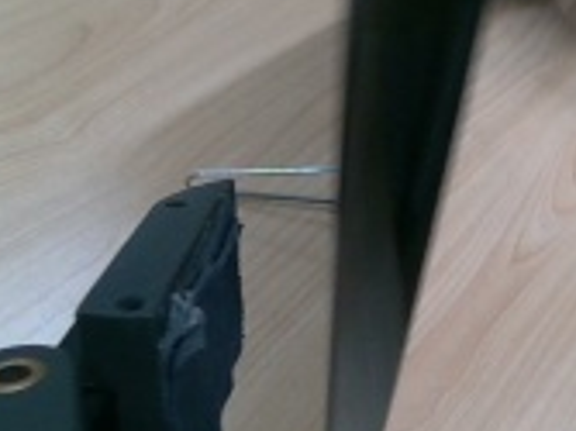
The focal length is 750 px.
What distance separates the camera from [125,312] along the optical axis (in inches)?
3.02

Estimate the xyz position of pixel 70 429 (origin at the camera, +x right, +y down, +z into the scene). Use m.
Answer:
(-0.018, 0.018, 0.065)

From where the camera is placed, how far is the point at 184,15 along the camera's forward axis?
1.259 ft

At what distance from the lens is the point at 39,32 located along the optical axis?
352 millimetres

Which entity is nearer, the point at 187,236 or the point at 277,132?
the point at 187,236

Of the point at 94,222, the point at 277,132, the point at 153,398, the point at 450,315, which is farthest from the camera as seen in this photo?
the point at 277,132

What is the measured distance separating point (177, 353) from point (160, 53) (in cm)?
30.6

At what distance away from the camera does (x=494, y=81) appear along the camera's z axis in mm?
427

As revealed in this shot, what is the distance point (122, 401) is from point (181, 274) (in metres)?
0.01

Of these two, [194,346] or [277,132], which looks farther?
[277,132]

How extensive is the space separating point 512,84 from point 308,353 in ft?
0.72

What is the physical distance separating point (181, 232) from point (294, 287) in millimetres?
229

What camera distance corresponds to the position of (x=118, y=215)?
0.31 meters

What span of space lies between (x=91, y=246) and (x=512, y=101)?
0.25m

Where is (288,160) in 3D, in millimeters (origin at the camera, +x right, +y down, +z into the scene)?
(1, -26, 353)

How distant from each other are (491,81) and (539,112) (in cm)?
3.3

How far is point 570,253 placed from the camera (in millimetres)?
373

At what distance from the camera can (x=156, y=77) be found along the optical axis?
358mm

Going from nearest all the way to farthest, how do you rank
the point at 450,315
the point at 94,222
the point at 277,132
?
the point at 94,222 < the point at 450,315 < the point at 277,132

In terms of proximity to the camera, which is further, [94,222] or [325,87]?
[325,87]

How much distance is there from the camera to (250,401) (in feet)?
0.94

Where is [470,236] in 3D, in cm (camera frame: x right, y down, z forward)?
(9.0, 1.0, 36.0)

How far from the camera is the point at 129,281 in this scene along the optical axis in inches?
3.16
